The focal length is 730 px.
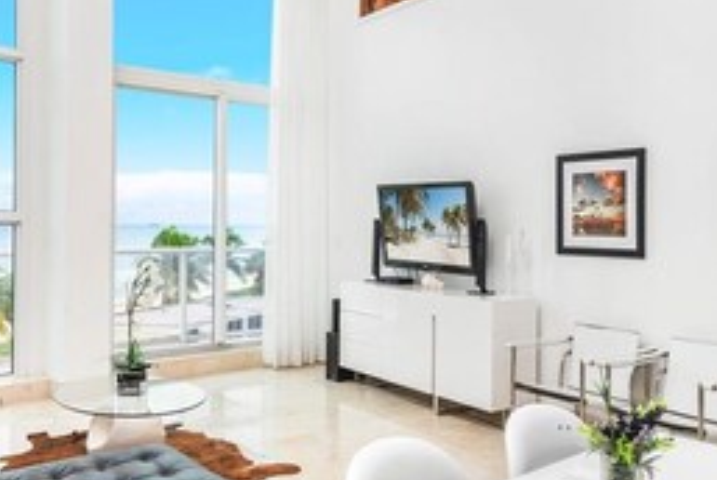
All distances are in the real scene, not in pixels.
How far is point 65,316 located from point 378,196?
8.21ft

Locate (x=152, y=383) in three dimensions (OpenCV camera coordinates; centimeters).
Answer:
(-108, 76, 396)

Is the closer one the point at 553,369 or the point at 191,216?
the point at 553,369

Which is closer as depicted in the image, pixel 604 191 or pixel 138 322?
pixel 604 191

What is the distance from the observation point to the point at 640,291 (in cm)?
407

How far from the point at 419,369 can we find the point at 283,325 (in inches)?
64.1

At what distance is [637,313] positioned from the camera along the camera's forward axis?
408cm

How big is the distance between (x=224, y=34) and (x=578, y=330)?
392cm

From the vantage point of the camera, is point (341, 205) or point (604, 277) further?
point (341, 205)

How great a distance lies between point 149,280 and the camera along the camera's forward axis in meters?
5.97

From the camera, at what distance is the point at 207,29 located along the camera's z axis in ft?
20.5

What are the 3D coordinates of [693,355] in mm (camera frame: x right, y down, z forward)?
(1762, 604, 3735)

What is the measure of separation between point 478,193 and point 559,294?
3.26 feet

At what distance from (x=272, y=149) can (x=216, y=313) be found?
1.49 metres

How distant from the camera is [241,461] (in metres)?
3.92

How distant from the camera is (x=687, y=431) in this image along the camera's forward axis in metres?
3.79

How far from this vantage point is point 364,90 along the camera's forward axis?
6.24 m

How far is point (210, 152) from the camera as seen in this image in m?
6.26

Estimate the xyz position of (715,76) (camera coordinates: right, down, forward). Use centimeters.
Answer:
(187, -85, 368)

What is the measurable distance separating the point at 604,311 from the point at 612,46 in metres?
1.57

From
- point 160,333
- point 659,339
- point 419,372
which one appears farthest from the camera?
point 160,333

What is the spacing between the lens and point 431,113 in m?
5.58

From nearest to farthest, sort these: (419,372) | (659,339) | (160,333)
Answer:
1. (659,339)
2. (419,372)
3. (160,333)
